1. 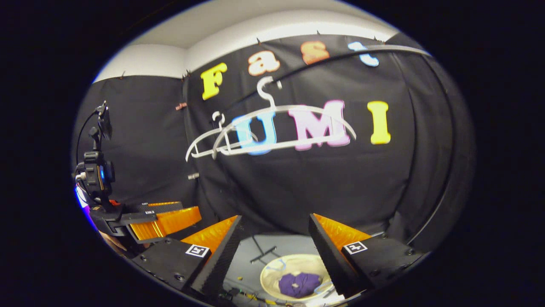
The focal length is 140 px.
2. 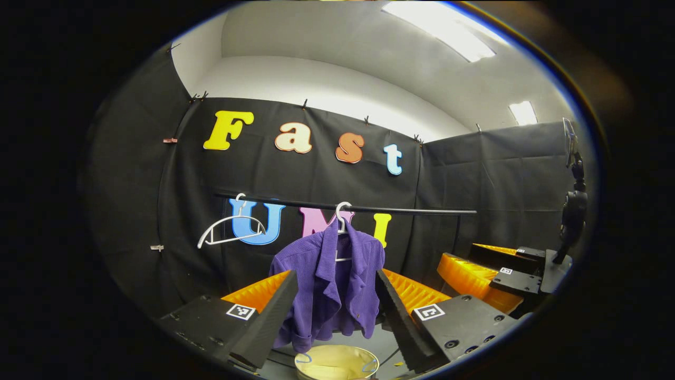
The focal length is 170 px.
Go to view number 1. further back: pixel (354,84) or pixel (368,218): Pixel (368,218).
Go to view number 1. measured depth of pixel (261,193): 36.6 inches.
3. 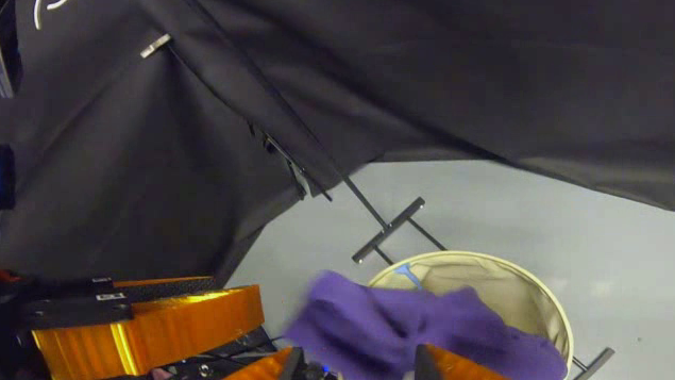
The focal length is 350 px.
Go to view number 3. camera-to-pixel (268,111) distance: 40.0 inches.
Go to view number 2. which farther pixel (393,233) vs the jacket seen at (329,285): Pixel (393,233).
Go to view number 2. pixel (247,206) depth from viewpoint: 32.6 inches.
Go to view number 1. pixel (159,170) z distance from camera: 26.8 inches.
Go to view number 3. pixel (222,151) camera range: 42.6 inches.
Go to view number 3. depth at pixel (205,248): 43.2 inches.
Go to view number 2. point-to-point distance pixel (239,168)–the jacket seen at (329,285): 32.0 inches.
